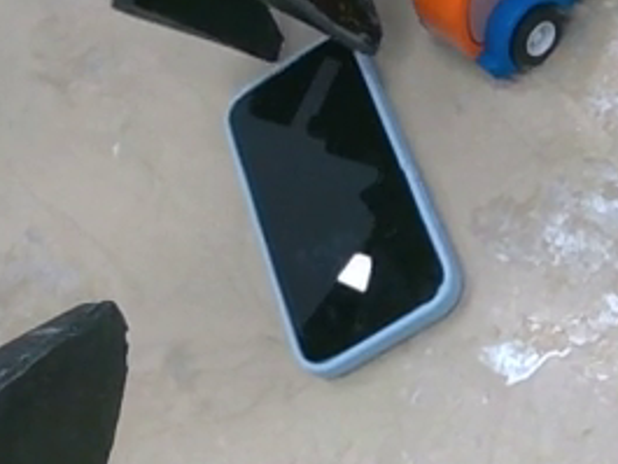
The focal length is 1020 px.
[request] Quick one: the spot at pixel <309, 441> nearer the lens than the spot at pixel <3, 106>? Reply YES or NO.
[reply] YES
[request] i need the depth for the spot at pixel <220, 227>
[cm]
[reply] I'd say 47.7 cm.
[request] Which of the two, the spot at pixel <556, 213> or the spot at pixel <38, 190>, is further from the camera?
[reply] That would be the spot at pixel <38, 190>.
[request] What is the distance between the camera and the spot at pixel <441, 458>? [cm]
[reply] It's about 37.4 cm away.
